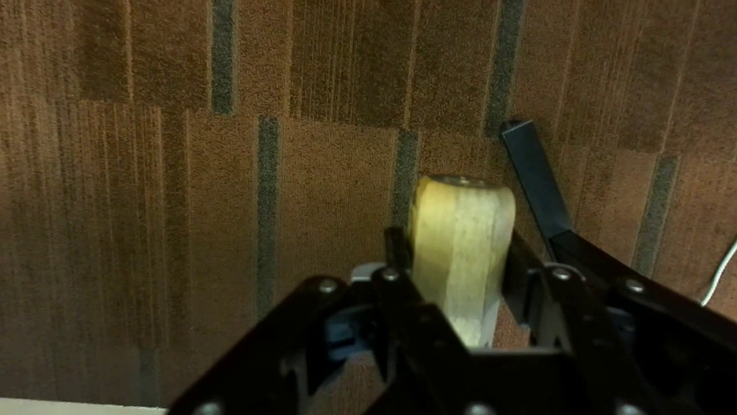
[request] Figure out the depth difference between the surface at [225, 215] and the closer surface at [342, 325]
No need to be exact.
[reply] 94 cm
[request] how far between the handle at [463, 225] and the surface at [342, 325]
No need to be exact.
[reply] 5 cm
[request] What's the 3D distance the surface at [17, 170] to the surface at [288, 289]? No need to be exact.
[reply] 72 cm
[request] Next: depth of the surface at [3, 155] minus depth of the handle at [463, 225]. No need to be exact.
[reply] 88 cm
[request] distance from camera to the surface at [80, 366]? No need to be exact.
[reply] 117 cm
[request] Compute the depth of the surface at [17, 170] in camera coordinates. No need to be exact.
[reply] 103 cm
[request] Need depth of the surface at [341, 232] from the camera. No need to be exact.
[reply] 106 cm
[request] how about the surface at [288, 289], is it farther than 46 cm from the camera
(Y/N)
[reply] Y
